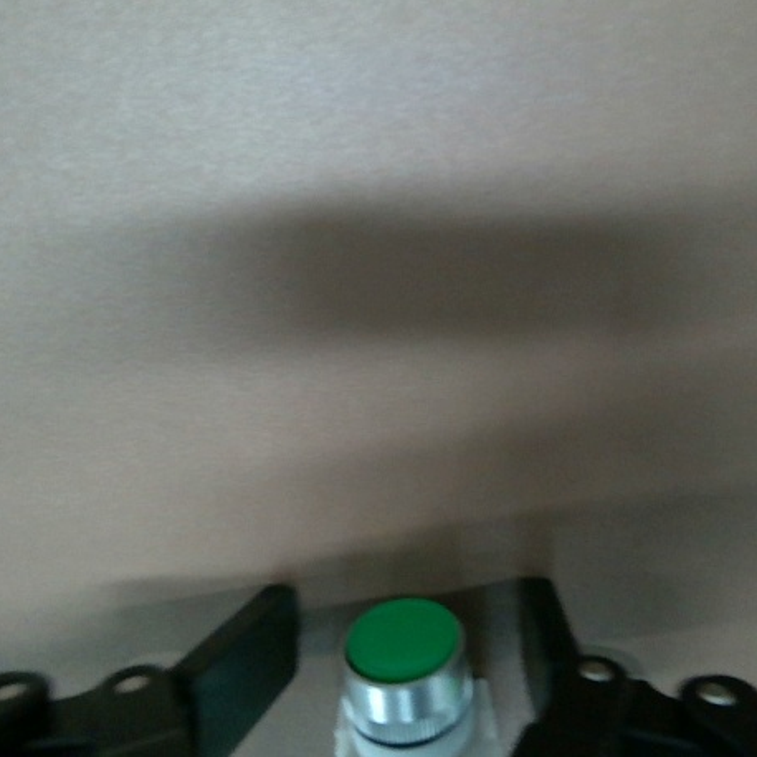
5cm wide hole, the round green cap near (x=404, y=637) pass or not yep
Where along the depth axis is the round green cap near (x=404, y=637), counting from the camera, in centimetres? 13.9
